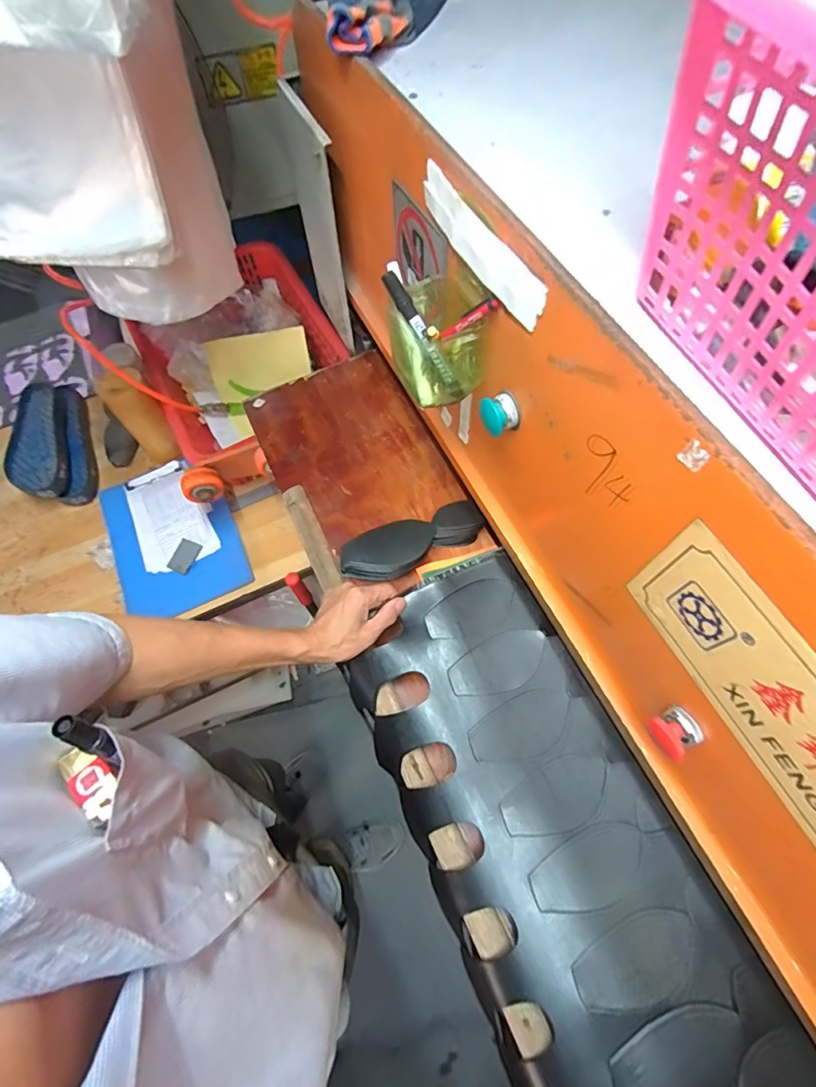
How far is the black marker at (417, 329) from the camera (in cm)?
45.0
